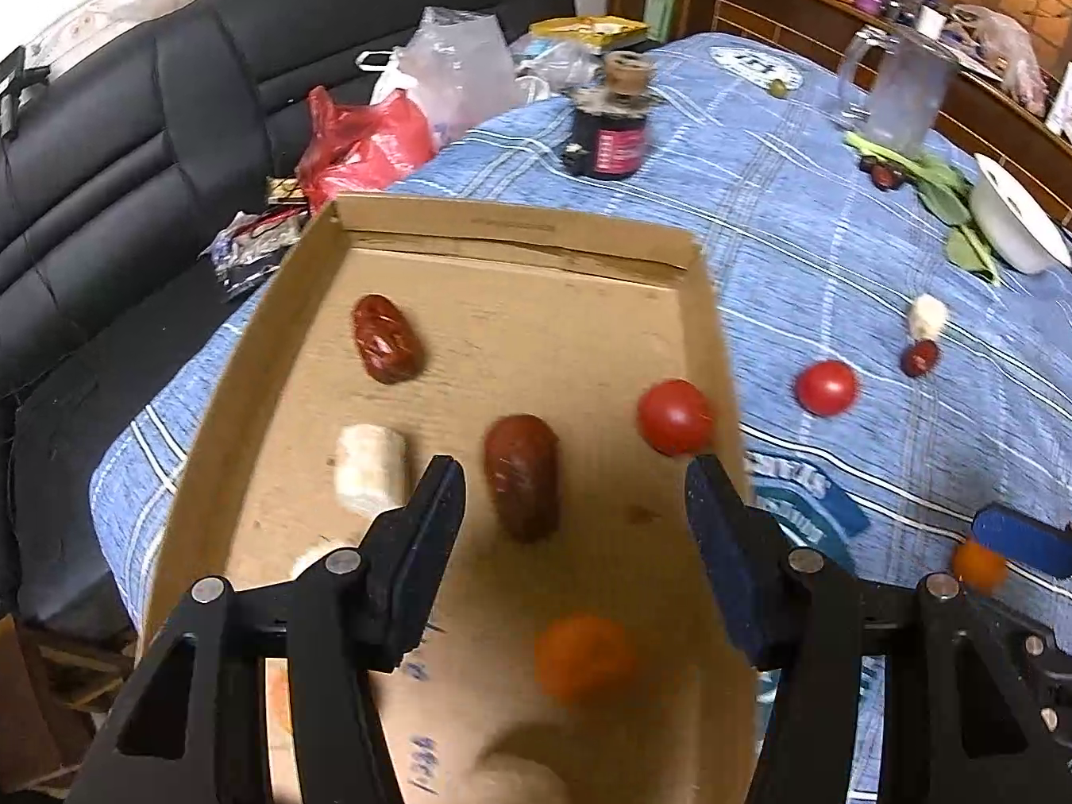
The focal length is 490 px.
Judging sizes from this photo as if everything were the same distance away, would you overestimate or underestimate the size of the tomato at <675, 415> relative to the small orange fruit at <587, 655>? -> underestimate
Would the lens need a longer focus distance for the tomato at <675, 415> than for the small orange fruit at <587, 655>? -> yes
